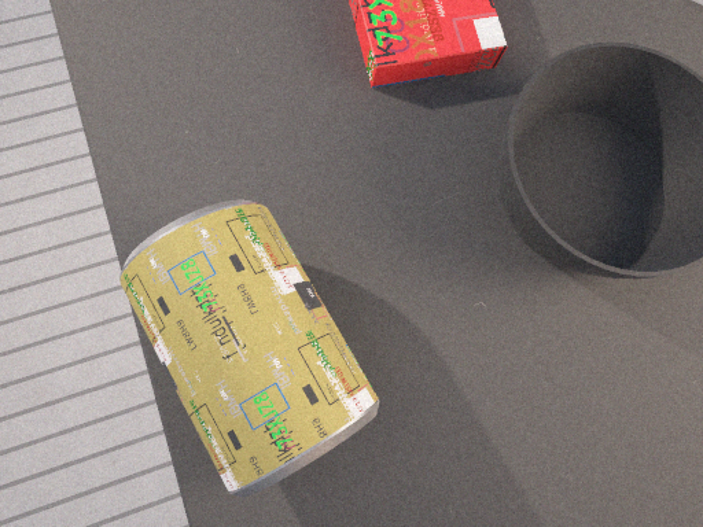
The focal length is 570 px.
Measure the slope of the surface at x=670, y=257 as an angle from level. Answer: Roughly 75 degrees
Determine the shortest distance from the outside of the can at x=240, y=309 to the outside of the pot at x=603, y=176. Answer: Roughly 10.6 cm
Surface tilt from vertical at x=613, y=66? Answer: Roughly 11 degrees
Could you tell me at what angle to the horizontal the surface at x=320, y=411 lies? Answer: Roughly 19 degrees
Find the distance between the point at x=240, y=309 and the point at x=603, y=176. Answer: Roughly 22.6 cm
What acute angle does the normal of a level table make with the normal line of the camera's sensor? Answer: Roughly 14 degrees
